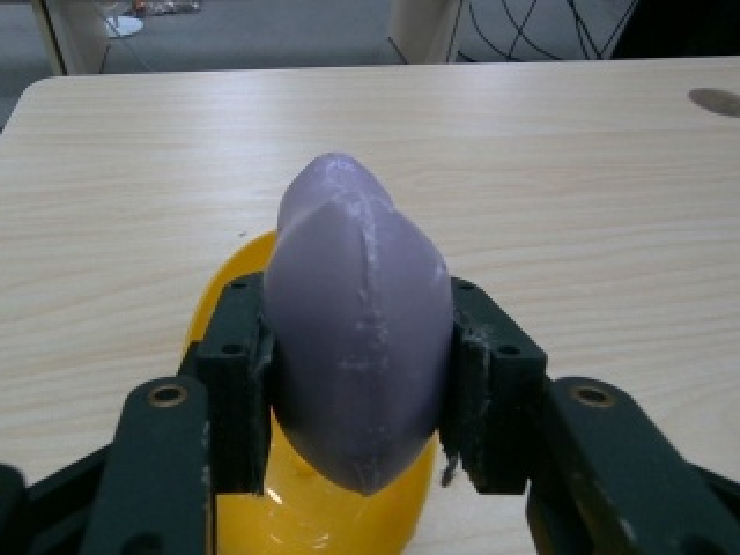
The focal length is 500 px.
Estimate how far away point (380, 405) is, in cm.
7.6
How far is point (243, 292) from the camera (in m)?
0.099
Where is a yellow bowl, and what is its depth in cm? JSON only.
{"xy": [313, 516], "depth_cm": 16.2}
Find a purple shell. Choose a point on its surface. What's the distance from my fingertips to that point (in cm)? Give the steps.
Where the fingertips would meet: pixel (350, 311), depth ≈ 11.4 cm
Purple shell: pixel (357, 280), depth ≈ 7.4 cm
Ahead = object depth - fingertip depth = 7.4 - 11.4 = -4.0 cm
Right of the fingertips ≈ -0.2 cm
Down from the fingertips ≈ -0.7 cm
Distance = √(ahead² + right² + down²) = √((-4.0)² + (-0.2)² + (-0.7)²) = 4.1 cm
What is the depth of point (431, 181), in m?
0.319
